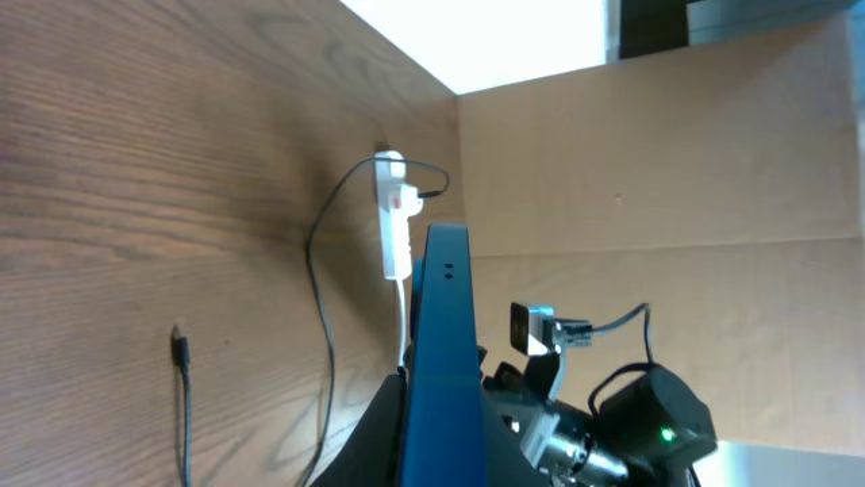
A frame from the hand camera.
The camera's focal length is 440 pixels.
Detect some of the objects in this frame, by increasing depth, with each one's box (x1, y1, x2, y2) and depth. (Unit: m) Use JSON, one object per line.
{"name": "black USB cable", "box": [172, 326, 192, 487], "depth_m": 0.369}
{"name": "white plug", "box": [374, 150, 423, 281], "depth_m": 0.680}

